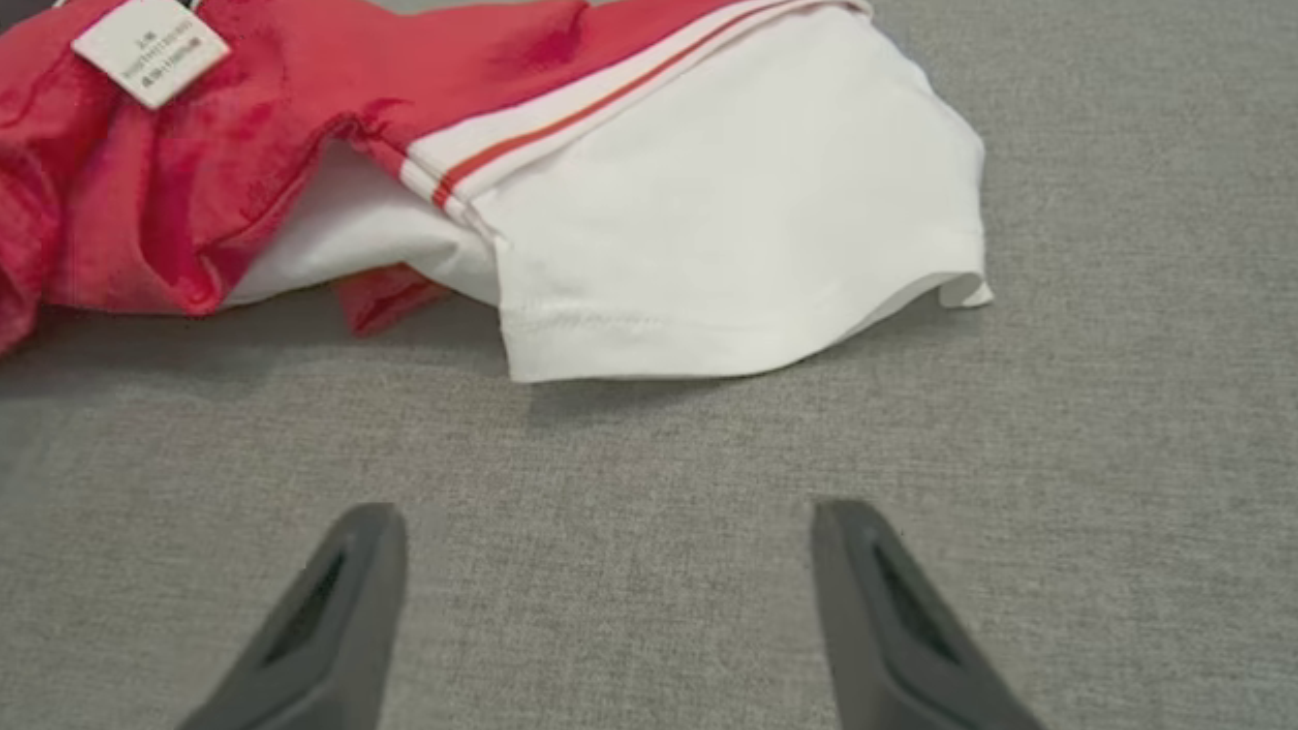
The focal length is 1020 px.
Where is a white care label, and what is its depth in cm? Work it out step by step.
Location: (151, 46)
Edge pixels: (115, 82), (187, 10)
Span in the image = sqrt((187 - 115)**2 + (82 - 10)**2) = 102 px
Physical span ~ 2.6 cm
Distance = focal length * physical span / span in the image = 1020 * 2.6 / 102 = 26.0 cm
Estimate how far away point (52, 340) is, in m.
0.293
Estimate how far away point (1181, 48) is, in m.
0.302
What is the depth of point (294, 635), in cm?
8.9
